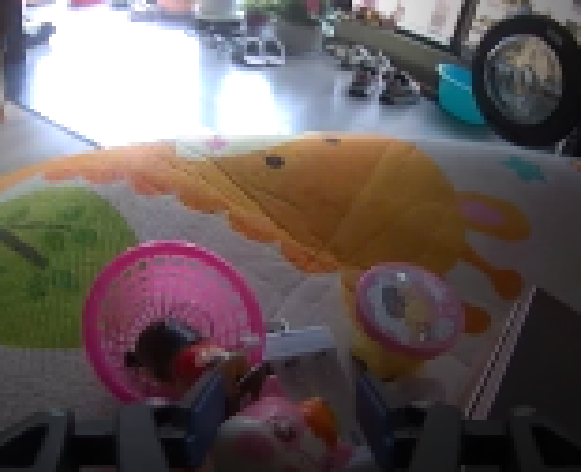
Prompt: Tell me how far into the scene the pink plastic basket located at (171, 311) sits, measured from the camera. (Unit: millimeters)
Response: Approximately 197 mm

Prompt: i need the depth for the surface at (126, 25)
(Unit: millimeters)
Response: Approximately 2368 mm

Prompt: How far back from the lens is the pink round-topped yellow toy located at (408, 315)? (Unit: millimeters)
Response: Approximately 208 mm

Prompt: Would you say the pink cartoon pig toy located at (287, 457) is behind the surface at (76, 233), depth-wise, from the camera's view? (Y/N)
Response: N

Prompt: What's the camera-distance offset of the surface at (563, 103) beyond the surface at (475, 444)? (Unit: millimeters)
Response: Approximately 1227 mm

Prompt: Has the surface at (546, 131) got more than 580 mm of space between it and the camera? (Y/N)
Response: Y

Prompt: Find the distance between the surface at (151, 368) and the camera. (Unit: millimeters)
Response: Approximately 184 mm

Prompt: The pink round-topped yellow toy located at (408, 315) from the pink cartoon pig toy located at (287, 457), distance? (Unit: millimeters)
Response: Approximately 113 mm

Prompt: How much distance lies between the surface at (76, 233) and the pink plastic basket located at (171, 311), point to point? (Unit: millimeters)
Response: Approximately 121 mm

